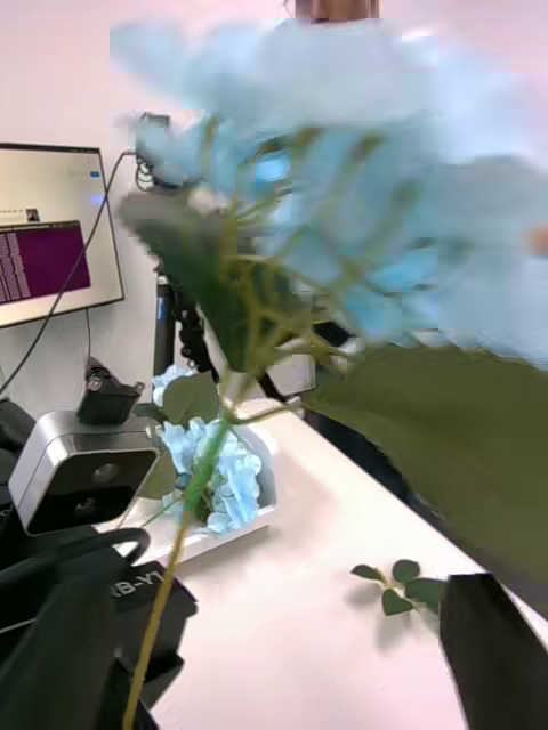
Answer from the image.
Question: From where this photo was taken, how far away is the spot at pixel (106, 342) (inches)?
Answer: 79.8

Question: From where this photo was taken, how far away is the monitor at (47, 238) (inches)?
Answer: 63.3

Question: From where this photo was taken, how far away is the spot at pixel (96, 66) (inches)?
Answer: 64.2

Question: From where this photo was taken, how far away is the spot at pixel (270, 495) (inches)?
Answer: 24.2

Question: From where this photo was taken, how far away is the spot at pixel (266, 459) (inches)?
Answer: 24.1

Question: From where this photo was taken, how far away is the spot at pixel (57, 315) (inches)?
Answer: 72.6

